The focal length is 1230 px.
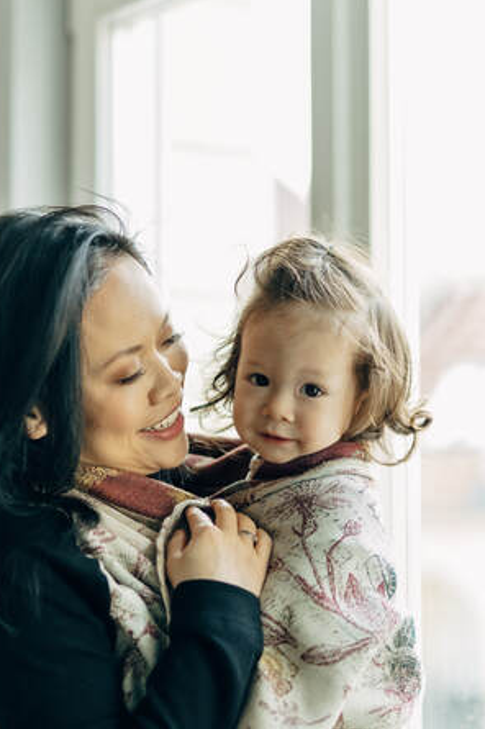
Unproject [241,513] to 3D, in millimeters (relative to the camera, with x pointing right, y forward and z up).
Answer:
(-1, 1105, -135)

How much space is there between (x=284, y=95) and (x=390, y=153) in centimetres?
25

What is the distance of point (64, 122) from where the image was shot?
2.07 meters

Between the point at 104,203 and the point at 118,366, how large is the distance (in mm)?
895

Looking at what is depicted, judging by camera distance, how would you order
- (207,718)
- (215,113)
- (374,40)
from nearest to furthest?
(207,718) < (374,40) < (215,113)

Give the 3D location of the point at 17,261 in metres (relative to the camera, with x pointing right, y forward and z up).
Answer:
(-0.19, 1.05, 0.09)

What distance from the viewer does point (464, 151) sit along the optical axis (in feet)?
4.97

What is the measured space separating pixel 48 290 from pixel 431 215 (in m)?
0.66

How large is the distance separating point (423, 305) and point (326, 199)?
18 cm

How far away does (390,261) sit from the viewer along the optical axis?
1527mm

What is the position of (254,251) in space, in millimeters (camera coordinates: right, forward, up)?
(18, 1794, 162)

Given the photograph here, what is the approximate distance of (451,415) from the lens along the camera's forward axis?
1494mm

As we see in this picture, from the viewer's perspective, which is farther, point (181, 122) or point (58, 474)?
point (181, 122)

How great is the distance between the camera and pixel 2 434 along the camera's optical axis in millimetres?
1025

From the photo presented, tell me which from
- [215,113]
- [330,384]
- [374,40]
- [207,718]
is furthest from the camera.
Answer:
[215,113]

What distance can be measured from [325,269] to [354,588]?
11.3 inches

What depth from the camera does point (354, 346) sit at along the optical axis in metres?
1.08

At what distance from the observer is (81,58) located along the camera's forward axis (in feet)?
6.68

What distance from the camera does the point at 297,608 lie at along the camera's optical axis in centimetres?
99

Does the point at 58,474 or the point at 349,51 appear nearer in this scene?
the point at 58,474

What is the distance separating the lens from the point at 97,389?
3.56ft

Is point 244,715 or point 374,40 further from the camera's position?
point 374,40

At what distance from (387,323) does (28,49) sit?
1.13m
